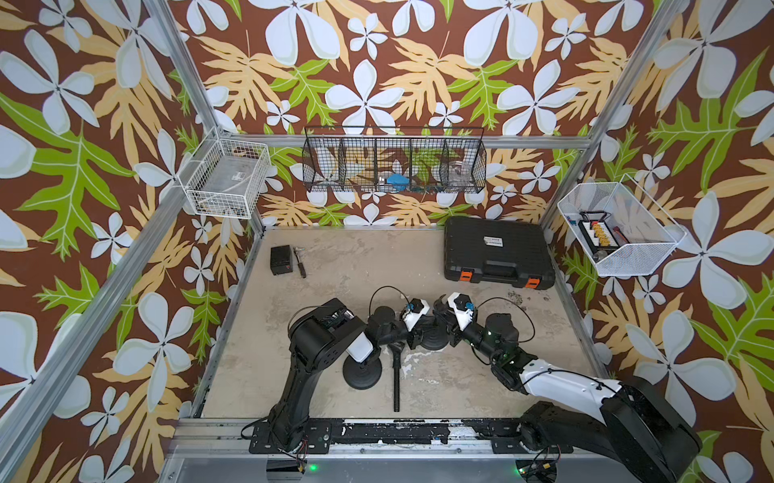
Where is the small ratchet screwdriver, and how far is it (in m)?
(296, 250), 1.135 m
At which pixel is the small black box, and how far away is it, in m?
(281, 260), 1.077 m
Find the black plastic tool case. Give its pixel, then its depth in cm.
(492, 248), 107.6 cm
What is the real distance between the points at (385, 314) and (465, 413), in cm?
34.9
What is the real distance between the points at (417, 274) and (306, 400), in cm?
59.0
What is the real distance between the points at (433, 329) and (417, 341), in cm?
7.2
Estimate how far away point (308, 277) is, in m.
1.083
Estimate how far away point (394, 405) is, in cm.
80.4
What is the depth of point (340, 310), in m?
0.622
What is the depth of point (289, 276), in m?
1.076
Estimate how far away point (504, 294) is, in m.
1.034
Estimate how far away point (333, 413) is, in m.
0.800
